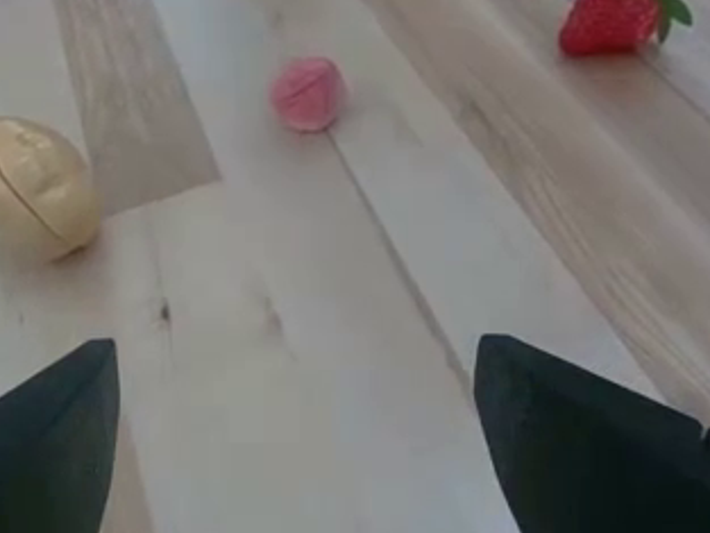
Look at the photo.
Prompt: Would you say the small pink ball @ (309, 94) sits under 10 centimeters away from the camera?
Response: No

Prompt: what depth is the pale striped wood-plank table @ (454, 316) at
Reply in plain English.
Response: From the lens, the pale striped wood-plank table @ (454, 316) is about 23.0 centimeters away.

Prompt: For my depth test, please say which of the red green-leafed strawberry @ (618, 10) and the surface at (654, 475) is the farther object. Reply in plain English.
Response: Of the red green-leafed strawberry @ (618, 10) and the surface at (654, 475), the one sitting further away is the red green-leafed strawberry @ (618, 10).

